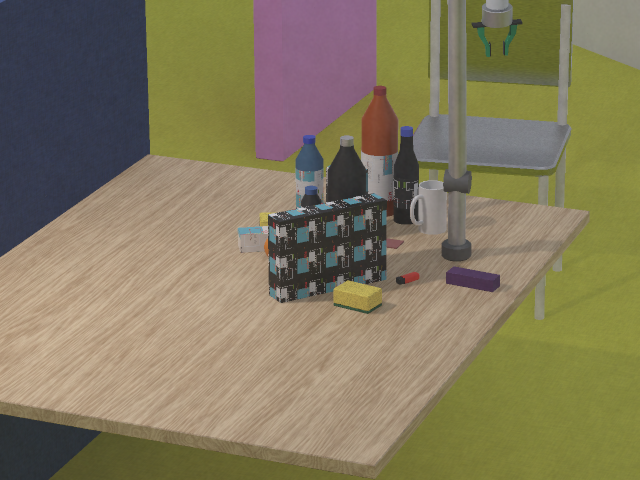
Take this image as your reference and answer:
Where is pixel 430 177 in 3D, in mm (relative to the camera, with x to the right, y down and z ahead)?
(330, -187, 7057)

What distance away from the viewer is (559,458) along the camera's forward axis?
5896mm

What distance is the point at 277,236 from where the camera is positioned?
201.12 inches

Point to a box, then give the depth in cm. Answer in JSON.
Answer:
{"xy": [327, 246], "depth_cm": 517.0}

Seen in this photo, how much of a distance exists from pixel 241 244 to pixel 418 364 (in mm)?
740

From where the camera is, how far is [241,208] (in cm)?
571.5

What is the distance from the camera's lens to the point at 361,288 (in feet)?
16.814

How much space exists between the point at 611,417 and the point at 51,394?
6.265 feet

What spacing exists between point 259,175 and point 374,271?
0.771 metres

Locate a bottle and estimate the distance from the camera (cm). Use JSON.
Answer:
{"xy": [405, 179], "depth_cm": 556.5}

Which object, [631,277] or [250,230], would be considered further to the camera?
[631,277]

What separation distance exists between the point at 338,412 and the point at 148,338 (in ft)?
1.781

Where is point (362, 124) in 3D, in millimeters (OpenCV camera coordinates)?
(101, -274, 5600)

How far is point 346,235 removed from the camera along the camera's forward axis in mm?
5187

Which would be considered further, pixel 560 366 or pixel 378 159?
pixel 560 366

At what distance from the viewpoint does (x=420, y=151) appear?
669.0 cm

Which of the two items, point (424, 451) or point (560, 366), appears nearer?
point (424, 451)

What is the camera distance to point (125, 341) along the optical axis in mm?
4964

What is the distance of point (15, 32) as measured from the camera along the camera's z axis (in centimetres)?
534.9
